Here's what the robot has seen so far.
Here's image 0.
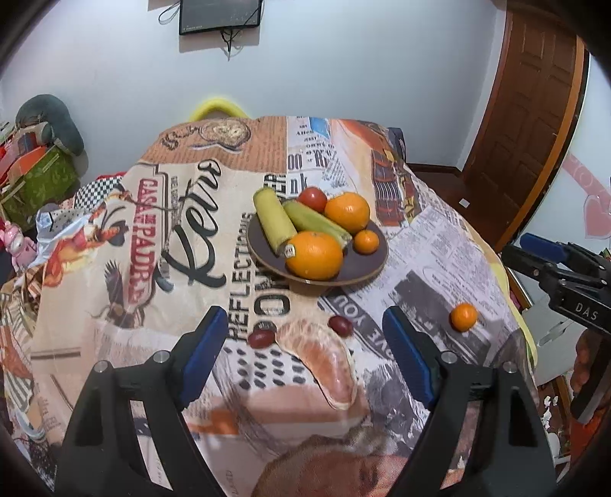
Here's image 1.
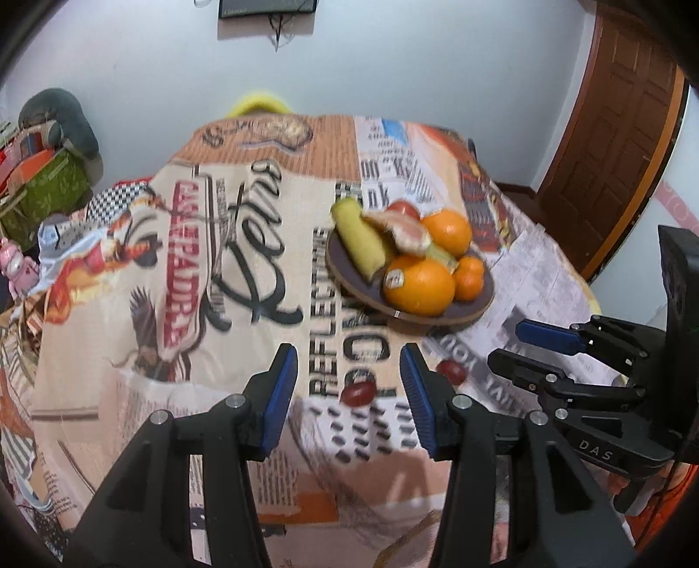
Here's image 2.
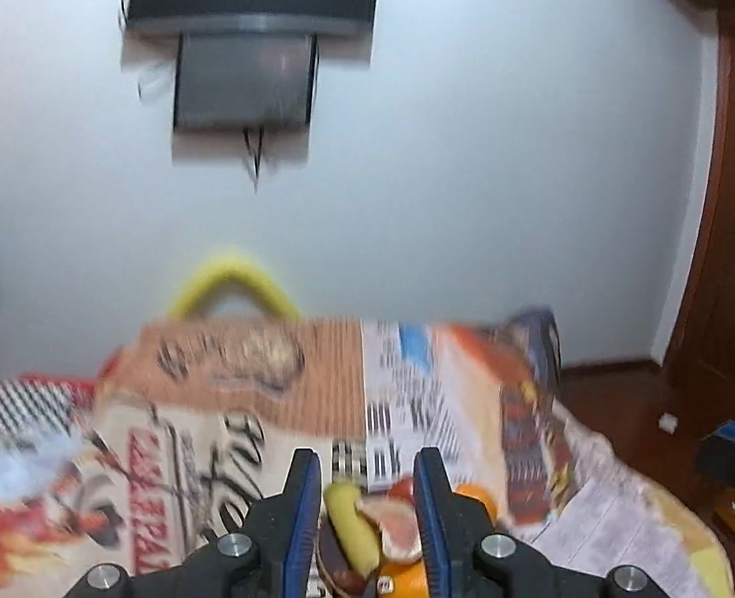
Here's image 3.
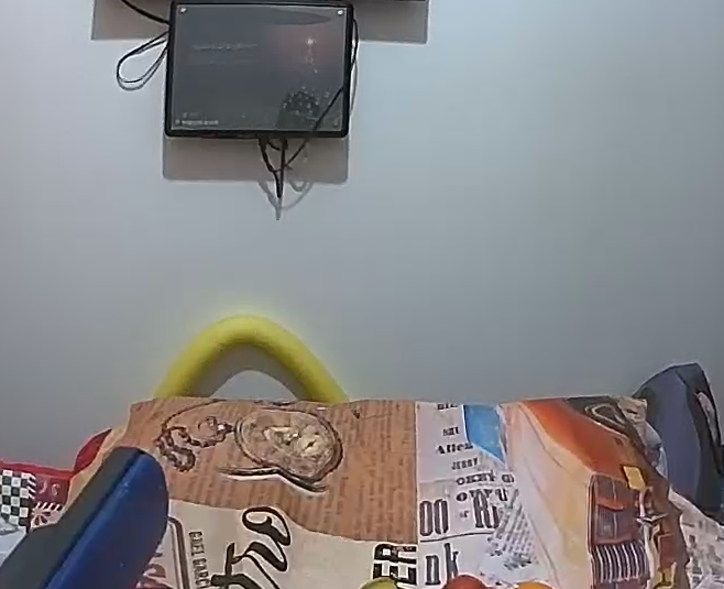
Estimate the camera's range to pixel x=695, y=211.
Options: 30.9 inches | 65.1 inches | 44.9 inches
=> 65.1 inches
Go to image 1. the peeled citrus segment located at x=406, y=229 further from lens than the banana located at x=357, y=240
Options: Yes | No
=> No
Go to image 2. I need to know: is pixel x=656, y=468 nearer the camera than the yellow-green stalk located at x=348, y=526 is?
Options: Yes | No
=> No
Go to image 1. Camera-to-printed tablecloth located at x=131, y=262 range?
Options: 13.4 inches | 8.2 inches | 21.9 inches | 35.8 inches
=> 8.2 inches
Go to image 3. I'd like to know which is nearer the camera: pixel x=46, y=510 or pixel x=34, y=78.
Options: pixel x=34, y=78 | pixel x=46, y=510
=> pixel x=46, y=510
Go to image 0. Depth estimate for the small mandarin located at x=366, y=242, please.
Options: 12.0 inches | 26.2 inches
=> 12.0 inches
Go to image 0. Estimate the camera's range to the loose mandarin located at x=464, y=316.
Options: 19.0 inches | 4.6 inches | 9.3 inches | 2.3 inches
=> 9.3 inches
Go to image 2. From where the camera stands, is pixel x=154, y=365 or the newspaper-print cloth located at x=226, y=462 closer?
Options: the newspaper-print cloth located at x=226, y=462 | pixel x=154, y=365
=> the newspaper-print cloth located at x=226, y=462
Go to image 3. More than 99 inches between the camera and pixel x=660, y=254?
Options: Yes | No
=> No
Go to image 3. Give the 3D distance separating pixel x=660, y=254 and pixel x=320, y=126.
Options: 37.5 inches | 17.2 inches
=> 37.5 inches
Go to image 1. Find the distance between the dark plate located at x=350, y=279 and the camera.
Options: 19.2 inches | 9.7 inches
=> 9.7 inches
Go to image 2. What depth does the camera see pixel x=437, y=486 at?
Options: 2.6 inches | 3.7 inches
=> 3.7 inches
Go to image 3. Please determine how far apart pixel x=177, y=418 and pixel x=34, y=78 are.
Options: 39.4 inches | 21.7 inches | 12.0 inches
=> 39.4 inches
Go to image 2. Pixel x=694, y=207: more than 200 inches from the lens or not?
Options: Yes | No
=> No
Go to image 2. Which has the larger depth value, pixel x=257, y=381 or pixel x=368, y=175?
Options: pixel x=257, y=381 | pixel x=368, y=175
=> pixel x=368, y=175
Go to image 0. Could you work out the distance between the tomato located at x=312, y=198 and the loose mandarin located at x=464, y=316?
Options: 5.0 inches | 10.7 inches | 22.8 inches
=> 10.7 inches
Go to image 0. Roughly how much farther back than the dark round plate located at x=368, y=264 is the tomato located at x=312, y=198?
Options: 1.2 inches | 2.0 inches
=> 2.0 inches
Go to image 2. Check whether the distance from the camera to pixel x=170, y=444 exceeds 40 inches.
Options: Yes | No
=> No
